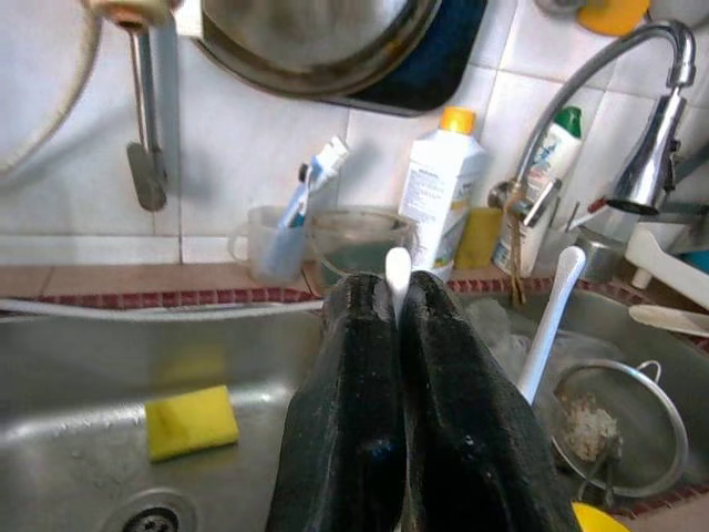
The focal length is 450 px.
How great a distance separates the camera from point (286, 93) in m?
0.47

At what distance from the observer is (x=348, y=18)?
39.9cm

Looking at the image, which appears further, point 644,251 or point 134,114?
point 644,251

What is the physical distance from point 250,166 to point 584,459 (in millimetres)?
570

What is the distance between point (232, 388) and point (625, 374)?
52.9 cm

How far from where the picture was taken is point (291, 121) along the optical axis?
514 millimetres

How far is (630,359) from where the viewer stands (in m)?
0.67

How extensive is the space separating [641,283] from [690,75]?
1.230 ft

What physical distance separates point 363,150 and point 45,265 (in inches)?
15.45

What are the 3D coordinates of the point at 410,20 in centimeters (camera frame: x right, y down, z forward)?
(5.1, -23.2, 42.1)

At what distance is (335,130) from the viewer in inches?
21.17

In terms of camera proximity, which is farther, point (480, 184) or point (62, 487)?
point (480, 184)

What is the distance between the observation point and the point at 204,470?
19.01 inches

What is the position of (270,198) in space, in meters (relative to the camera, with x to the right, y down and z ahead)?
(-0.107, -0.080, 0.548)

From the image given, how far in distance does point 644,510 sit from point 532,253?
37.7cm

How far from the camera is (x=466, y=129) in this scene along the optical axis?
1.690 feet

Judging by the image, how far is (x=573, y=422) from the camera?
616 millimetres

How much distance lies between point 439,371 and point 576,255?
104 millimetres

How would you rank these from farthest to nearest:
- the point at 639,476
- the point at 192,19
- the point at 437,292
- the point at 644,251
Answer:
the point at 644,251
the point at 639,476
the point at 192,19
the point at 437,292

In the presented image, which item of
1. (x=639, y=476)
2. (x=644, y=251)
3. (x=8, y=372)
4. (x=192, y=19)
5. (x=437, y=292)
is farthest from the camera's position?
(x=644, y=251)

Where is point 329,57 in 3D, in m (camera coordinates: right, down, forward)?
(-0.026, -0.195, 0.417)

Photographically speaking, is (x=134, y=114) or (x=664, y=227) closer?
(x=134, y=114)

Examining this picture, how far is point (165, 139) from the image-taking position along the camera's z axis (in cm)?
47.5
